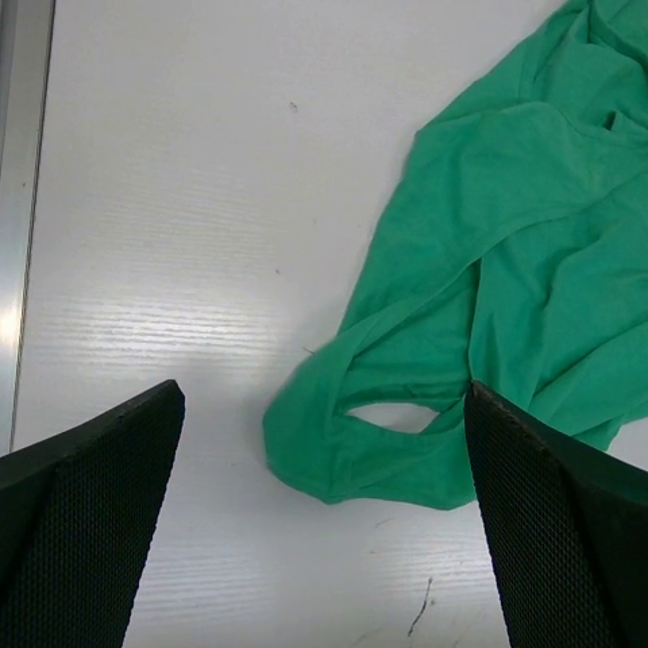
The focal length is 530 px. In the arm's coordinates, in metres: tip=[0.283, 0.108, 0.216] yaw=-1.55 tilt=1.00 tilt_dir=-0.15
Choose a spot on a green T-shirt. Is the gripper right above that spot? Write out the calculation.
Green T-shirt: at (571, 255)
Where the gripper would land: (256, 384)
Offset right in the image ≈ 0.234 m
Offset up in the image ≈ 0.098 m
Image right, in the arm's axes = (cos(yaw), sin(yaw)) = (cos(-1.55), sin(-1.55)) = (0.021, -1.000)
Image up, in the arm's axes = (-sin(yaw), cos(yaw)) = (1.000, 0.021)
Move = offset right * image right + offset up * image up = 0.234 * (0.021, -1.000) + 0.098 * (1.000, 0.021) = (0.103, -0.232) m
Target = tip + move = (0.283, 0.108) + (0.103, -0.232) = (0.386, -0.124) m
Length of the move = sqrt(0.103^2 + (-0.232)^2) = 0.254 m
Lined up (within 0.02 m)? 0.254 >= 0.02, so no
